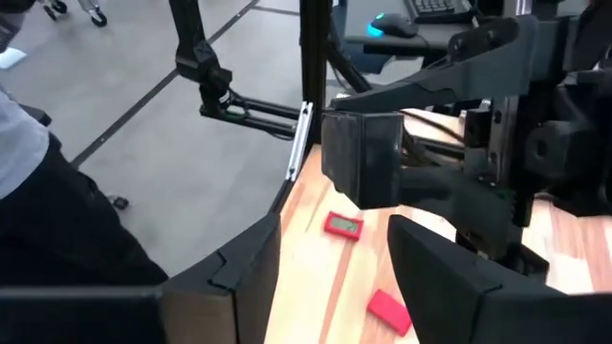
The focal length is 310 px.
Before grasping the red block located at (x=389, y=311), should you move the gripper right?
Yes.

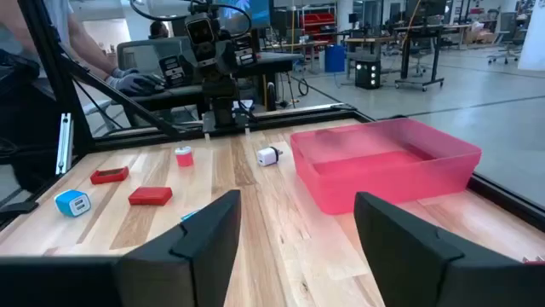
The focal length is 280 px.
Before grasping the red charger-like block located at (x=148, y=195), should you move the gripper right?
No.

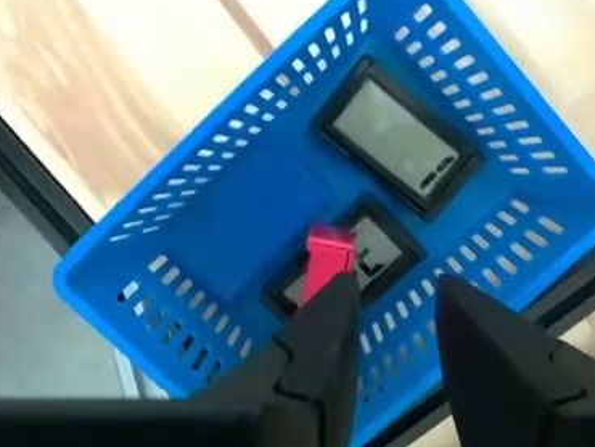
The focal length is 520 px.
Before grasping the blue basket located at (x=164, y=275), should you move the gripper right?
No.

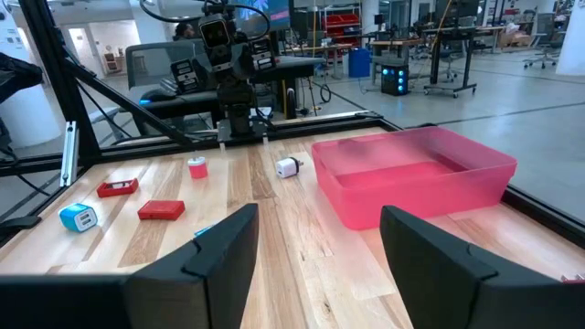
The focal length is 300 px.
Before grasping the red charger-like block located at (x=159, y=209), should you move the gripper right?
No.

